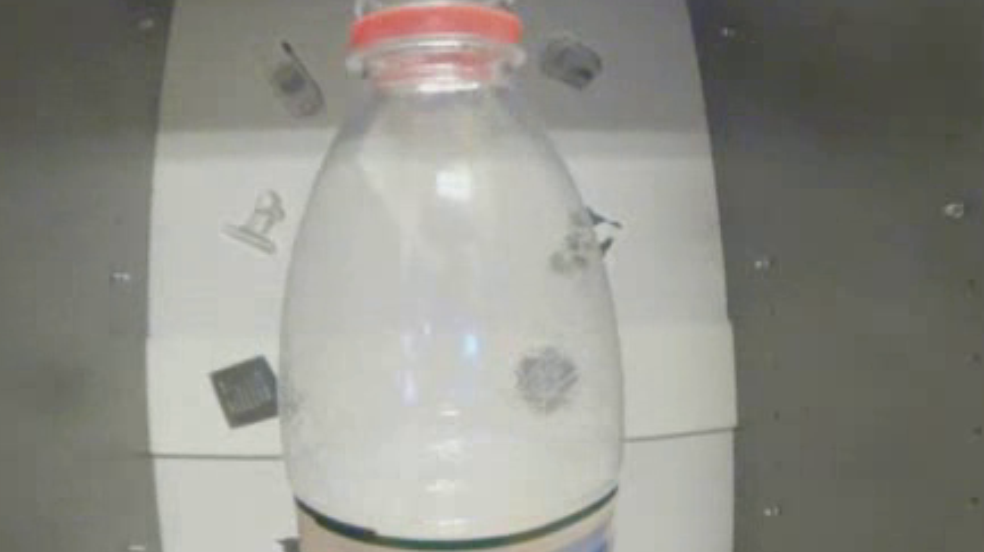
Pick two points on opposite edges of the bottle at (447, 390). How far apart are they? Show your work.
True size ~ 5.7 cm
Opposite edges: (282, 390), (623, 390)
Apparent size = 623 - 282 = 341 px
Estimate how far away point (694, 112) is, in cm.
49.4
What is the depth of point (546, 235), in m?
0.114
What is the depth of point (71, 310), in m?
0.301
